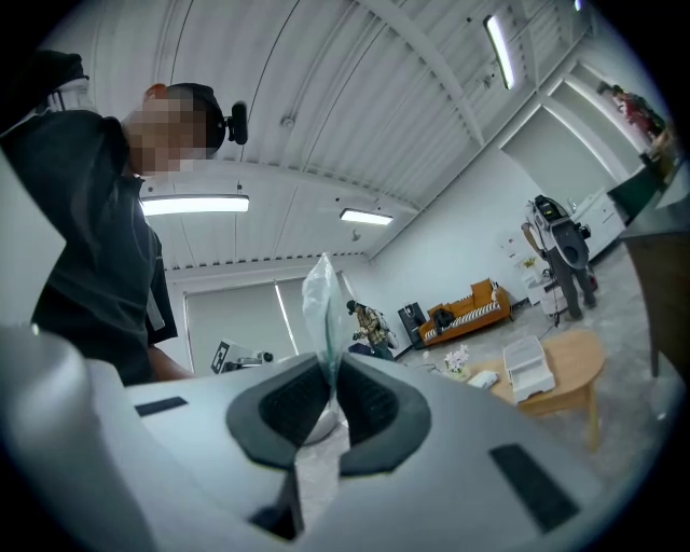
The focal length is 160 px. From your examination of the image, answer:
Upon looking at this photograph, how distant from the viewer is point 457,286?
2.946 metres

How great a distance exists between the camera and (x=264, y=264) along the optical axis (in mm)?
3083

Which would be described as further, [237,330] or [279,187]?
[237,330]

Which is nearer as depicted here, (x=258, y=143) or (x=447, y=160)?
(x=258, y=143)

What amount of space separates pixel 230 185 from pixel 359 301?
345.3 cm

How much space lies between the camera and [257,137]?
3.971ft

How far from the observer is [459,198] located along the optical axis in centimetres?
266.9

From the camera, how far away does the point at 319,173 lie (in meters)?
1.899

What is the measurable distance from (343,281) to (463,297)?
2763 millimetres

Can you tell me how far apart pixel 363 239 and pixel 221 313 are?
3460 mm

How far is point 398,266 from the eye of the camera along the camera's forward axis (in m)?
4.110

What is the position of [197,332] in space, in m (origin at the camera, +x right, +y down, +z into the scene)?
(-2.319, 0.985, 2.120)

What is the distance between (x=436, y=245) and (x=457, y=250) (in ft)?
1.617

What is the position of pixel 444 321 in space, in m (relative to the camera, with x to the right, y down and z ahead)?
(2.028, 0.913, 2.674)

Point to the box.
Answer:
(529, 367)

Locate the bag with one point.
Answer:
(320, 298)

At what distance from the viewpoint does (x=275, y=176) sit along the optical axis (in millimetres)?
1550

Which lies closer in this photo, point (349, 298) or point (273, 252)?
point (273, 252)

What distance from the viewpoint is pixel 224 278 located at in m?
2.650
